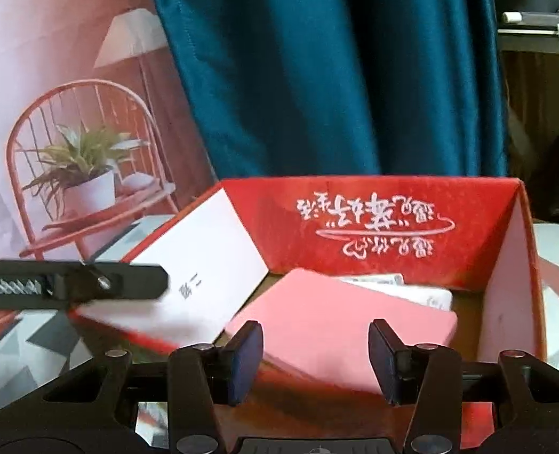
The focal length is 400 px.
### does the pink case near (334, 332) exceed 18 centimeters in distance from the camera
yes

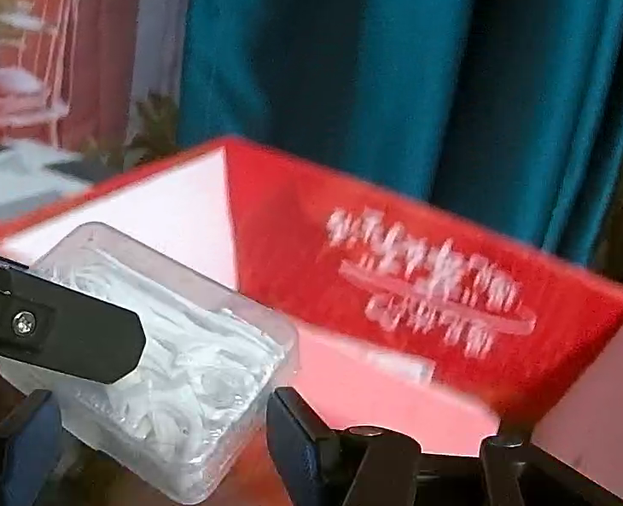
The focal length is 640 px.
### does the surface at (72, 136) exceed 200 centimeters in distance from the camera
no

